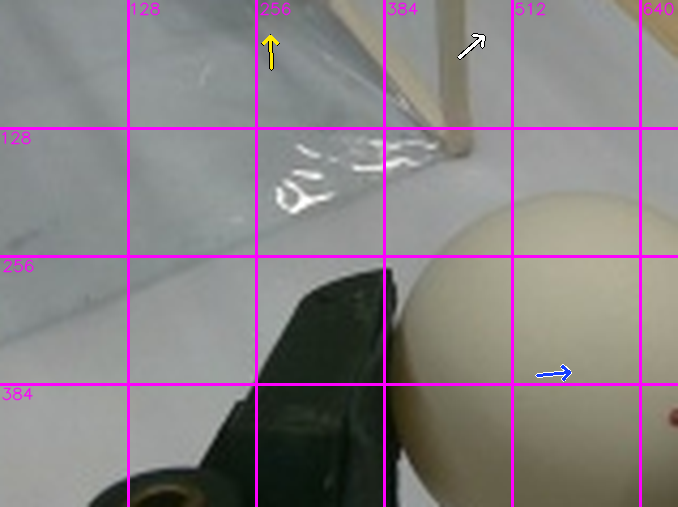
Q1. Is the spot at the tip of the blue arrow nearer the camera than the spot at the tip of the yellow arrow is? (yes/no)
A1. Yes

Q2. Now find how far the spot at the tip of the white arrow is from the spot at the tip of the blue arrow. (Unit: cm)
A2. ~35.2 cm

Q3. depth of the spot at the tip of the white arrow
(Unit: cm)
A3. ~41.0 cm

